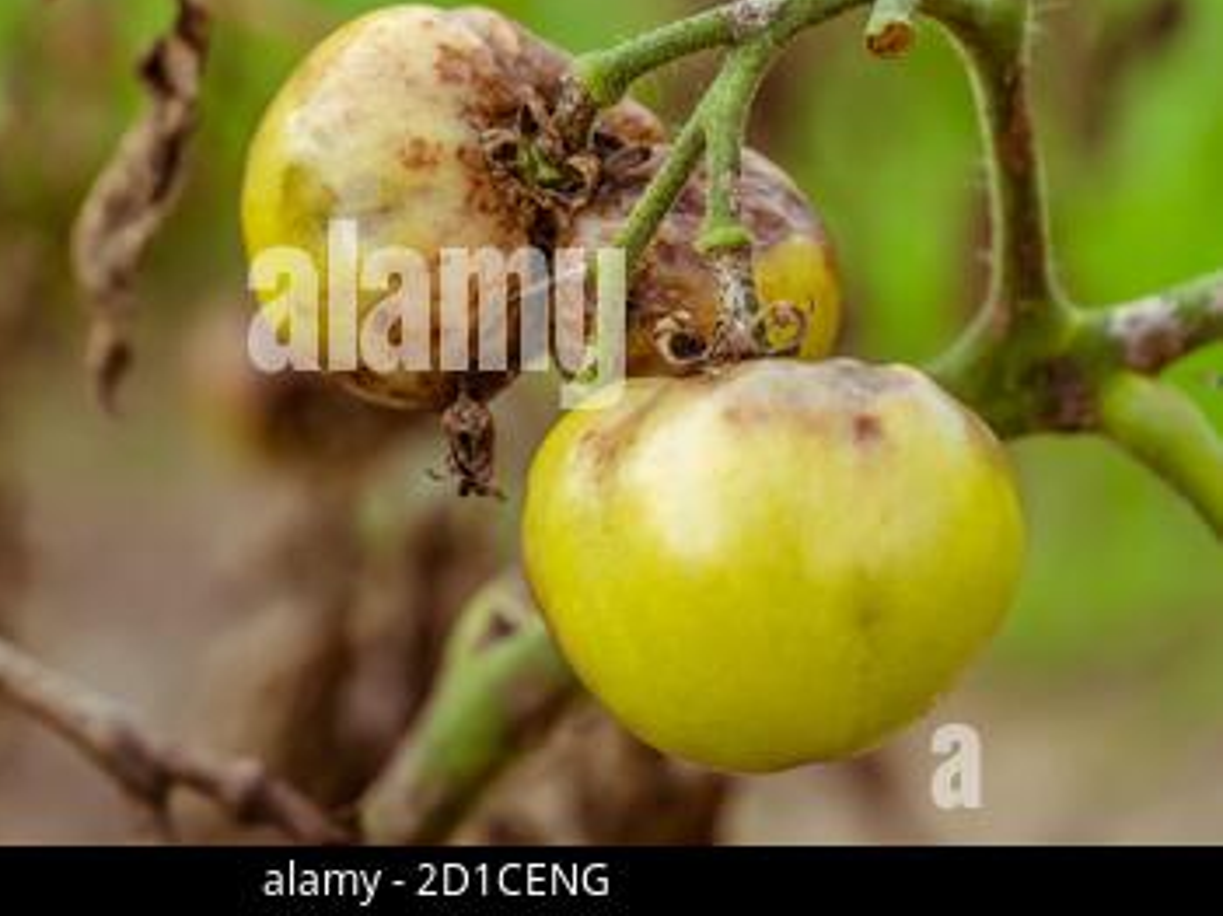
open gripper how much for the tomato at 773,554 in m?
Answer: ~0.052 metres
